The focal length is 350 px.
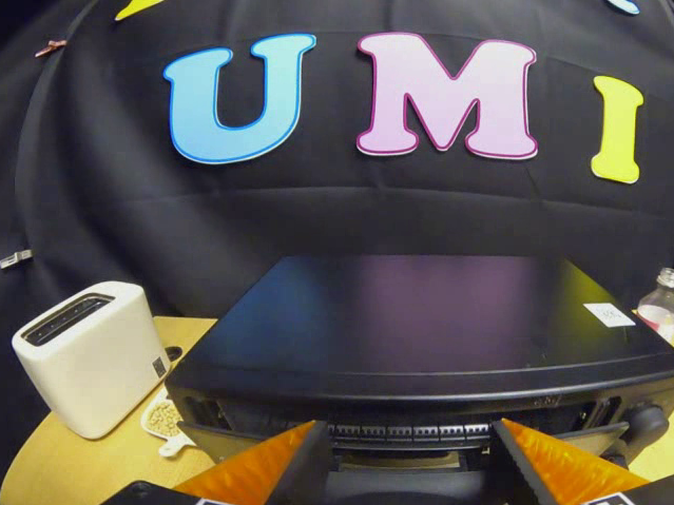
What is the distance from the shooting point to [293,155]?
2.062ft

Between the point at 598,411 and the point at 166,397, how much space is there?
47.9 cm

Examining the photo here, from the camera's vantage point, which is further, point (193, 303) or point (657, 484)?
point (193, 303)

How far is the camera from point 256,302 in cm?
25.7

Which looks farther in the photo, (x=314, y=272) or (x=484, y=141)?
(x=484, y=141)

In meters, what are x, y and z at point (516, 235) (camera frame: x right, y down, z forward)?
(0.364, -0.048, 0.643)

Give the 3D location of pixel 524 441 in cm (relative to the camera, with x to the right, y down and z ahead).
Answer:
(6.9, 8.3, 9.9)

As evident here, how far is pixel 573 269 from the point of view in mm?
269

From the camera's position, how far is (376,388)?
0.503ft

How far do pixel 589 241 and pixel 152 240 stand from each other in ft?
3.19

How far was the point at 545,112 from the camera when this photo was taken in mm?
556

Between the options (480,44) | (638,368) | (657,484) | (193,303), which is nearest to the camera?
(657,484)

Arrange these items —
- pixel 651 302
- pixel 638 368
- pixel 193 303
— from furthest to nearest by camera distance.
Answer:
1. pixel 193 303
2. pixel 651 302
3. pixel 638 368

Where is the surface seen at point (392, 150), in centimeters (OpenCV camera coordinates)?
(9.6, -22.0, 61.3)

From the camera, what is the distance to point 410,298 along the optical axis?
0.792 feet

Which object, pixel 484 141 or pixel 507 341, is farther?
pixel 484 141

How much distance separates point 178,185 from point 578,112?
84.5 centimetres

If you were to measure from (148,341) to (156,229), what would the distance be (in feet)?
1.14

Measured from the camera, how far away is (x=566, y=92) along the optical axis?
0.53 metres

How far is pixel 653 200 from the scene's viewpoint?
583mm

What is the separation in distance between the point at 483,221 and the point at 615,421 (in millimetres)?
557

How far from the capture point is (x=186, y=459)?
0.30m

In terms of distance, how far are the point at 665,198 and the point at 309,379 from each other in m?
0.96
